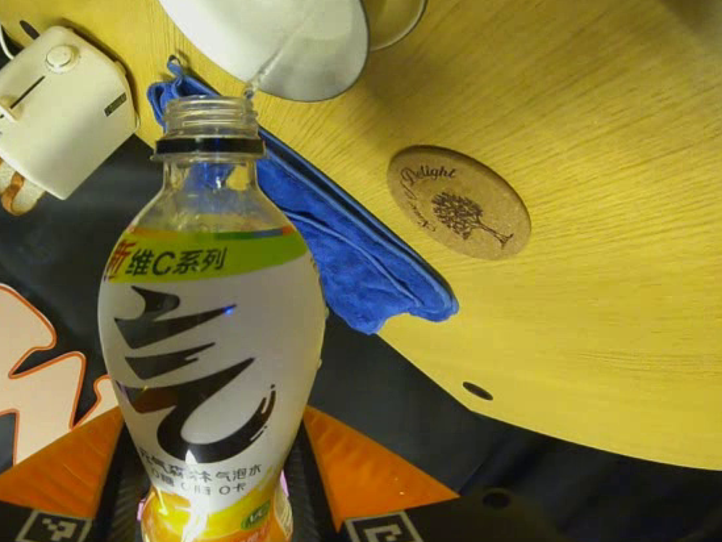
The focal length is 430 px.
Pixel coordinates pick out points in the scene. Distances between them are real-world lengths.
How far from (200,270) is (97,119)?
390 millimetres

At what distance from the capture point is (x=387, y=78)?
0.174 meters

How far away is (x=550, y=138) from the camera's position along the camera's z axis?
0.156 meters

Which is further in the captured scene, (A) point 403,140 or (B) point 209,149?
(A) point 403,140

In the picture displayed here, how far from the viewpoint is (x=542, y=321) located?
12.15 inches

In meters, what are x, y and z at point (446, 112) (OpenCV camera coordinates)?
(0.043, -0.077, 0.175)

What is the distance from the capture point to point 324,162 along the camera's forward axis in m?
0.279

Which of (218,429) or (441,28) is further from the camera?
(441,28)

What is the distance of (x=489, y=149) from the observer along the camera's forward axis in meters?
0.182

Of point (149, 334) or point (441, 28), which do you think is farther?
point (441, 28)

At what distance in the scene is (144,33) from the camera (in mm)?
250

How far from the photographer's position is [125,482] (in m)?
0.083

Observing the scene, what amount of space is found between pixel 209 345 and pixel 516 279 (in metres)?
0.246

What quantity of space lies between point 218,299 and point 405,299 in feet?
1.012

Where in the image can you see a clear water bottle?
(211,338)

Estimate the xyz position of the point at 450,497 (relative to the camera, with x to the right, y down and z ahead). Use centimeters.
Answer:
(2.7, 6.2, 8.9)

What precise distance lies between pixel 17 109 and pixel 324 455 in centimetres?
41.7

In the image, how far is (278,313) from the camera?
0.290 feet

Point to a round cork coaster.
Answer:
(458, 201)
